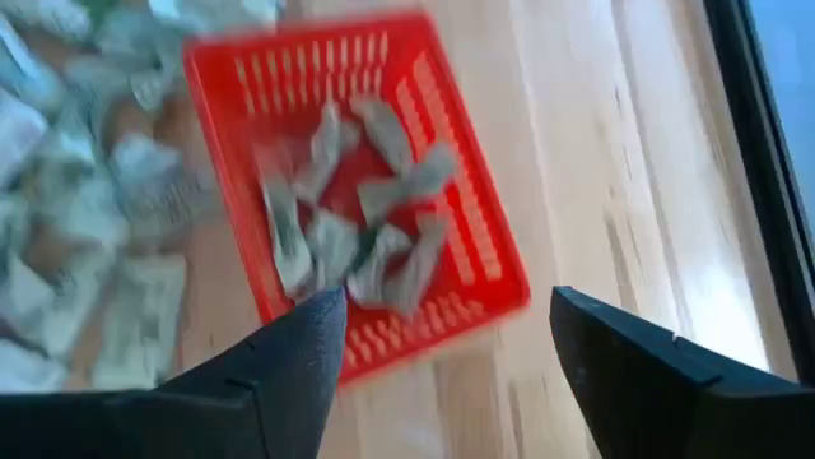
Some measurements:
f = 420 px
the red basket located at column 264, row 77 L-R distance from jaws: 83 mm left
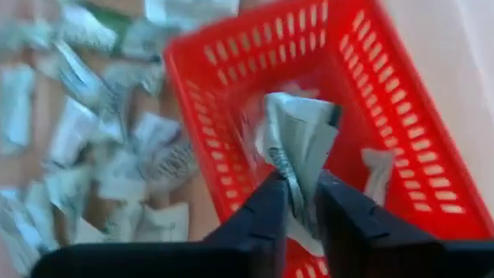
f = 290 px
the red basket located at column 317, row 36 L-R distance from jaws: 17 mm right
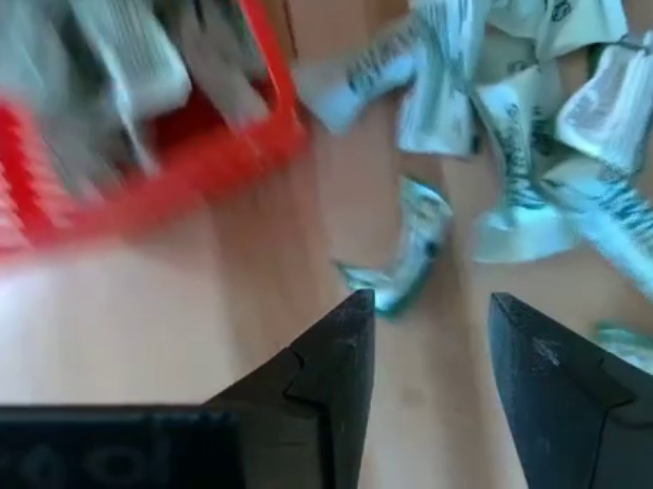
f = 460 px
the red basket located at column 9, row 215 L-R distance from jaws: 134 mm left
